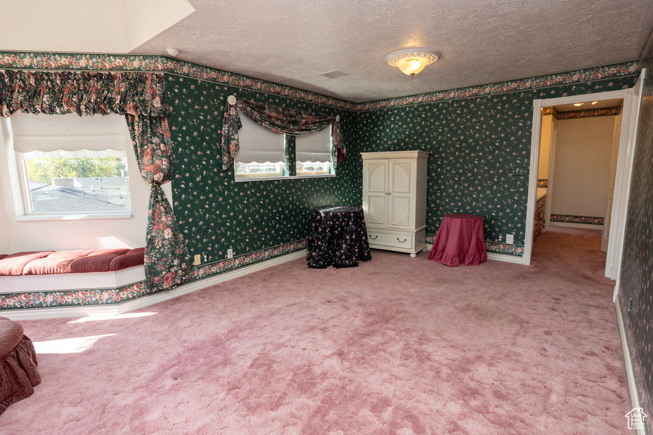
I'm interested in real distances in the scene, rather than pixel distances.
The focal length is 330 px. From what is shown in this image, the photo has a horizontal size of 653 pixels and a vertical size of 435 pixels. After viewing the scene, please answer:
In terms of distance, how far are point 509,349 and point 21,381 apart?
3.26 m

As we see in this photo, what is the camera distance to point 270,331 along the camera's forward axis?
2.79 meters

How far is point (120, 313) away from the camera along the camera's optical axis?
318 centimetres

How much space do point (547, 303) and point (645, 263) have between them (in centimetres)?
139

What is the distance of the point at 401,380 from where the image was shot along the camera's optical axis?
84.2 inches

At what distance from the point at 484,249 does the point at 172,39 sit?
441 centimetres

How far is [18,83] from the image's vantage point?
3070 mm

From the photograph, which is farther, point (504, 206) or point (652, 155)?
point (504, 206)

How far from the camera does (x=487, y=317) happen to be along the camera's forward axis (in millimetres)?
2982

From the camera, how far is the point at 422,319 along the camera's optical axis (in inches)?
117

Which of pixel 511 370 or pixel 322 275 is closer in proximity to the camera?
pixel 511 370

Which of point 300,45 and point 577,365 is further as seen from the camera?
point 300,45

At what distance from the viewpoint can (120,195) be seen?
3576 millimetres

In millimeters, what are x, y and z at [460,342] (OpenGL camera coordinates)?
(1034, -963, -2578)

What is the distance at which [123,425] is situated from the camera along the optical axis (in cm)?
181

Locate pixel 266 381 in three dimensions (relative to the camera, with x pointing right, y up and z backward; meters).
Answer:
(-0.38, -1.05, -2.15)

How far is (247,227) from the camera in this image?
13.9 ft

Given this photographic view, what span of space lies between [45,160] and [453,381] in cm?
423

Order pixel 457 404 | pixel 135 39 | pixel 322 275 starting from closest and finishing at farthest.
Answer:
pixel 457 404
pixel 135 39
pixel 322 275

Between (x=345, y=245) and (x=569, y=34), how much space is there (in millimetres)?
3172

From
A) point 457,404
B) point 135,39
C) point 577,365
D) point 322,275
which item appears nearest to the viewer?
point 457,404

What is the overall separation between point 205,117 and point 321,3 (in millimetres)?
1987

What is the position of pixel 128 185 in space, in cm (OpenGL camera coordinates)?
(-210, 34, -356)
